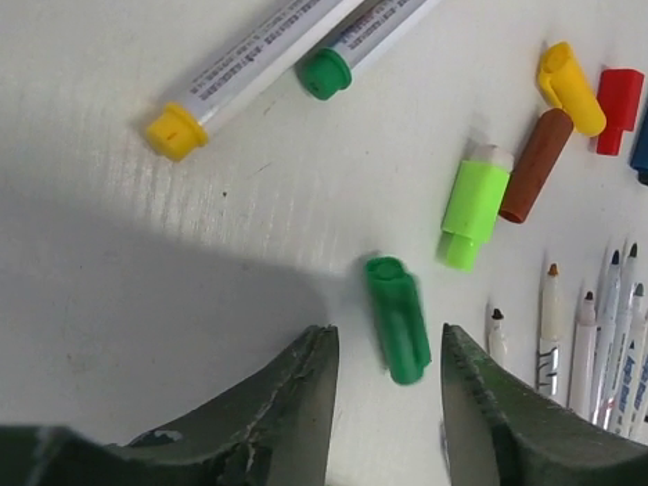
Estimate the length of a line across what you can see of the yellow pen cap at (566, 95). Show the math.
Real span ≈ 1.5 cm
Endpoints: (551, 103), (589, 83)
Span in the image = √((589 − 551)² + (103 − 83)²) = 43 px
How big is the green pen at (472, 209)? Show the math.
Real span ≈ 4.0 cm
Endpoints: (455, 268), (493, 145)
Span in the image = √((493 − 455)² + (268 − 145)²) = 129 px
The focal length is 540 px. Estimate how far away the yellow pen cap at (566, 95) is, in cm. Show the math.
Distance from the camera = focal length × real span / span in the image = 540 × 1.5 / 43 = 18.8 cm
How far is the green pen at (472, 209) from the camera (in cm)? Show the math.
Distance from the camera = focal length × real span / span in the image = 540 × 4.0 / 129 = 16.7 cm
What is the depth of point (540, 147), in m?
0.190
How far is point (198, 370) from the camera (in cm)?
13.0
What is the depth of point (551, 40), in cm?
19.2
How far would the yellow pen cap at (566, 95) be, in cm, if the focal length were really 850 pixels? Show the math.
Distance from the camera = focal length × real span / span in the image = 850 × 1.5 / 43 = 29.7 cm
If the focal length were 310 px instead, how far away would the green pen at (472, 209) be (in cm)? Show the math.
Distance from the camera = focal length × real span / span in the image = 310 × 4.0 / 129 = 9.6 cm
